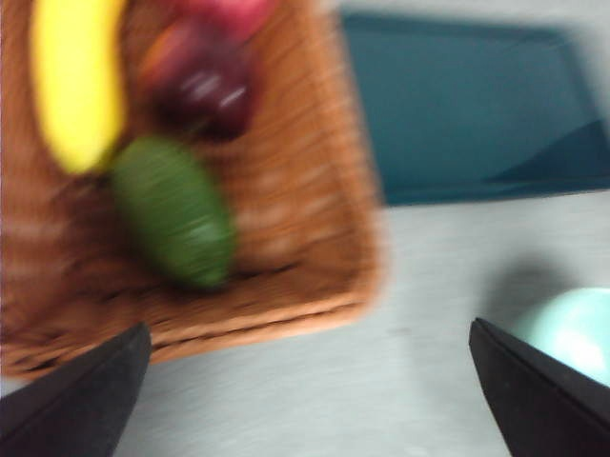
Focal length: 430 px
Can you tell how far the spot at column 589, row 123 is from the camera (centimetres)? From the viewpoint of this photo, the spot at column 589, row 123 is 40.0 cm away.
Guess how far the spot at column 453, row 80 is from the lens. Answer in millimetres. The depth of the spot at column 453, row 80 is 368 mm.
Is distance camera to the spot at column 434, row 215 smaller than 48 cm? yes
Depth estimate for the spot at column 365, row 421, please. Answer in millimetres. Along the camera's viewing axis, the spot at column 365, row 421 is 272 mm out.
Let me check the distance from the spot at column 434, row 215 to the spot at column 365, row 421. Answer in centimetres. The Euclidean distance from the spot at column 434, row 215 to the spot at column 365, row 421 measures 15.3 cm.
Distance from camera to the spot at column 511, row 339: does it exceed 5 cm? yes
